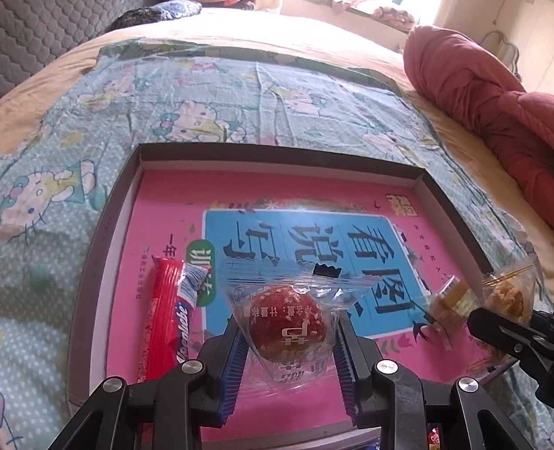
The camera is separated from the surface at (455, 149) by 44.9 centimetres.
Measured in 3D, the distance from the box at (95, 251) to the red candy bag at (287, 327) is 12.2 centimetres.
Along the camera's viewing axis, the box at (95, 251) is 13.6 centimetres out.
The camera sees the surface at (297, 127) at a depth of 33.1 centimetres.
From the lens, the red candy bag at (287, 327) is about 9.3 centimetres away.
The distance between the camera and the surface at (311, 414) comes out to 12.0 centimetres.
